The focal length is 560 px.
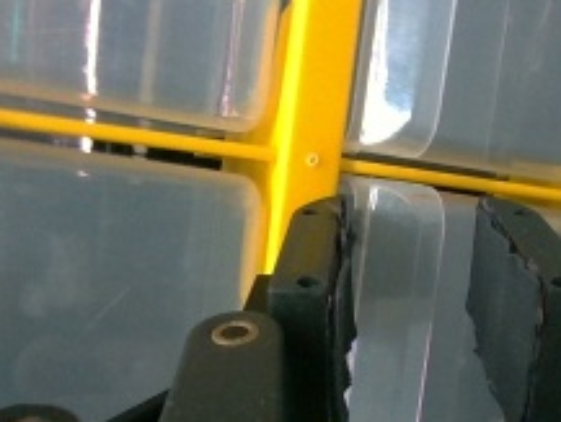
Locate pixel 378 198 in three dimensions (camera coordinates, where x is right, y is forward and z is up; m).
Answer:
(0.016, 0.092, 0.002)

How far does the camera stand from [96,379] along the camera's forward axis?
0.290 feet

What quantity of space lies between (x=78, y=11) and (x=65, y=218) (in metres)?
0.029

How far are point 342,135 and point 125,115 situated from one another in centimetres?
3.8

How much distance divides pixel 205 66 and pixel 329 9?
2.4 cm

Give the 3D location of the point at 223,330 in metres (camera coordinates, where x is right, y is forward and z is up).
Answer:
(-0.007, 0.071, -0.015)

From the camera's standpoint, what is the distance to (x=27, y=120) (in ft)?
0.271

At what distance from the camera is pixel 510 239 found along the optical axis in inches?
3.25

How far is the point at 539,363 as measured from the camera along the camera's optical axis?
0.069 metres

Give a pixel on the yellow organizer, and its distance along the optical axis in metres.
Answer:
(319, 110), 0.103 metres

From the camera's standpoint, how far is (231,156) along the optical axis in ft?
0.344

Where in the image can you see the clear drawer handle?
(394,343)

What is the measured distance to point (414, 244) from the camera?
0.092m

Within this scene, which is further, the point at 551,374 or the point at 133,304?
the point at 133,304

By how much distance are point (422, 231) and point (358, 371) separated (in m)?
0.026

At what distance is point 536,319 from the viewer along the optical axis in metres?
0.070

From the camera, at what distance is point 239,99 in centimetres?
10.5
